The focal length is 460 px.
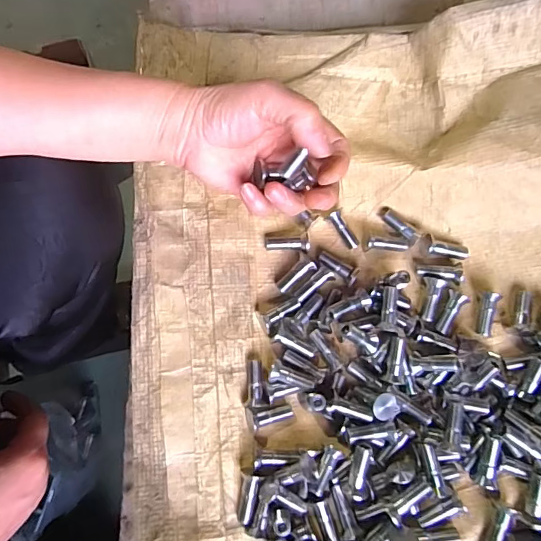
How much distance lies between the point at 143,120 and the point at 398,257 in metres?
0.23

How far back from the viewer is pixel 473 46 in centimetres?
37.2

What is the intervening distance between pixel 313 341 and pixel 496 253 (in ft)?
0.56

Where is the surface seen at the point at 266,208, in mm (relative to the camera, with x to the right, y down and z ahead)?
(-3, -41, 306)

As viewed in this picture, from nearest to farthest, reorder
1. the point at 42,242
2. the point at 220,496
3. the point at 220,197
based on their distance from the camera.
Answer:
1. the point at 42,242
2. the point at 220,496
3. the point at 220,197

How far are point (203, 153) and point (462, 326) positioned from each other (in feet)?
0.82

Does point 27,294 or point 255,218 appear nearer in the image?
point 27,294

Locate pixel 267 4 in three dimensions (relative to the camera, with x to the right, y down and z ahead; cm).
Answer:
(-0.3, -25.8, 43.6)

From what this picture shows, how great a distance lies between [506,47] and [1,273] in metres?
0.42

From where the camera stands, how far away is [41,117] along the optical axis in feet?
0.87

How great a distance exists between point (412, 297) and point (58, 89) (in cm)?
30.5

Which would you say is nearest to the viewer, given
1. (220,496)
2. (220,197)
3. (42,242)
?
(42,242)

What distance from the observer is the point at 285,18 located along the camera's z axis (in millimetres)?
438

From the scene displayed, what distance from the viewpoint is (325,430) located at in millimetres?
367

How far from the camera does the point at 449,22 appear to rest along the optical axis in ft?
1.20

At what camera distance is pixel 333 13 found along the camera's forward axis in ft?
1.44

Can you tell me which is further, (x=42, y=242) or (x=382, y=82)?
(x=382, y=82)

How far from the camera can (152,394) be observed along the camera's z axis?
35.0cm

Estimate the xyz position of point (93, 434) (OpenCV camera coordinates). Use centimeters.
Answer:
(-23.9, 22.2, 62.2)

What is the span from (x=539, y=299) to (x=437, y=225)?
0.332 feet

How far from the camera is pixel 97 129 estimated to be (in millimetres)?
277

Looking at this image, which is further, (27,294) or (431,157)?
(431,157)

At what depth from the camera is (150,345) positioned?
35.6 cm
